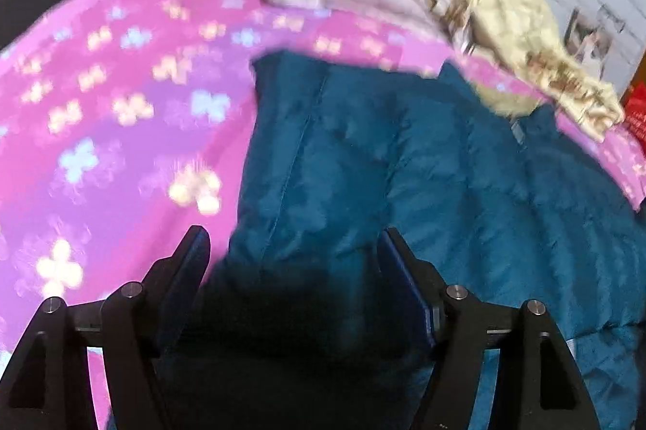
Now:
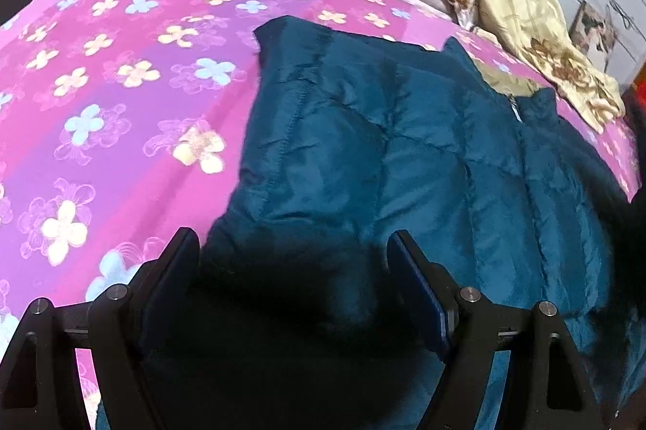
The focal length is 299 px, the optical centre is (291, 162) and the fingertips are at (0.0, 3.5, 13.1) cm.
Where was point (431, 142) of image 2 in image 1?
[436, 173]
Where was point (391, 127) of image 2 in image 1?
[394, 161]
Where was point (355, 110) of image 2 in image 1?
[357, 145]
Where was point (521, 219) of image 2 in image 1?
[530, 244]
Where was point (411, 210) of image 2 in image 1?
[419, 245]
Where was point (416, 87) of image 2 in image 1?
[417, 117]
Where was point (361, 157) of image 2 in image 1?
[365, 194]
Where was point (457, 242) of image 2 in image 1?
[468, 275]
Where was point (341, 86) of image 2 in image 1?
[343, 121]
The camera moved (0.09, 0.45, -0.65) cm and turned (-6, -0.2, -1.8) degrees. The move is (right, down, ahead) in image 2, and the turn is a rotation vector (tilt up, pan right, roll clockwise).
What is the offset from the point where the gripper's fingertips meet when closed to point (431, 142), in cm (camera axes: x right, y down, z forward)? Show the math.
In image 1: (436, 173)
Lens distortion: small
Without the rotation = (436, 173) rotated by (6, 0.2, 1.8) degrees = (437, 146)
Shift in x = 437 - 431 = 6 px, too small to triangulate
Depth ≈ 17.3 cm
Right of the camera ≈ 8.7 cm
Down from the camera ≈ -1.3 cm
Offset = (right, down, depth) - fingertips = (8.7, -1.3, 17.3) - (0.0, 3.5, 13.1) = (8.7, -4.8, 4.2) cm
Would closing now pinch that exact spot? no
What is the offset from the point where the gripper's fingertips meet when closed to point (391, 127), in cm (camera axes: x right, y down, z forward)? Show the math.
In image 1: (394, 161)
Lens distortion: small
Without the rotation = (394, 161) rotated by (6, 0.2, 1.8) degrees = (396, 133)
Shift in y = 133 - 127 = 6 px, too small to triangulate
Depth ≈ 17.6 cm
Right of the camera ≈ 6.1 cm
Down from the camera ≈ -2.1 cm
Offset = (right, down, depth) - fingertips = (6.1, -2.1, 17.6) - (0.0, 3.5, 13.1) = (6.1, -5.6, 4.5) cm
Would closing now pinch that exact spot? no
